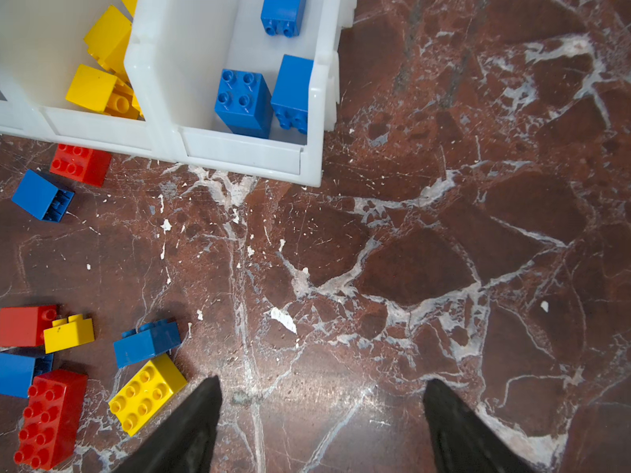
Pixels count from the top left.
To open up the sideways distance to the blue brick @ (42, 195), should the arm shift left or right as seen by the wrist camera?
Right.

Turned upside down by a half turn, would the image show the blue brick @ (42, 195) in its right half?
Yes.

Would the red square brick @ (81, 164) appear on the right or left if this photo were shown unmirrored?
Left.

